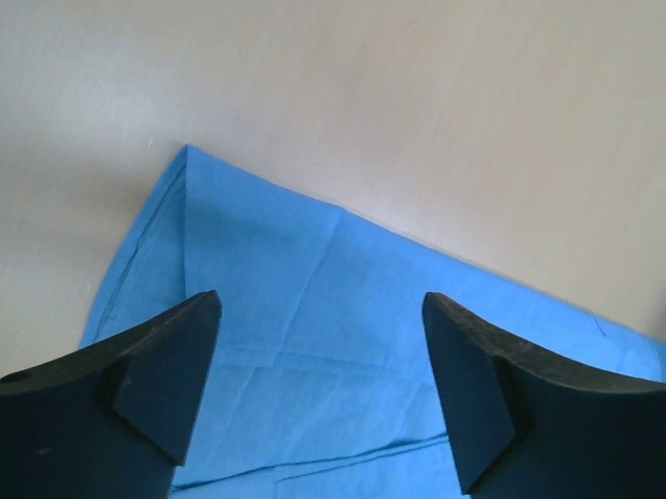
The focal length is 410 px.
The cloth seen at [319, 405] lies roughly 0.111 m from the fingertips.
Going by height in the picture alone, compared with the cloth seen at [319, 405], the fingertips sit higher.
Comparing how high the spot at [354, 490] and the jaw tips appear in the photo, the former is lower.
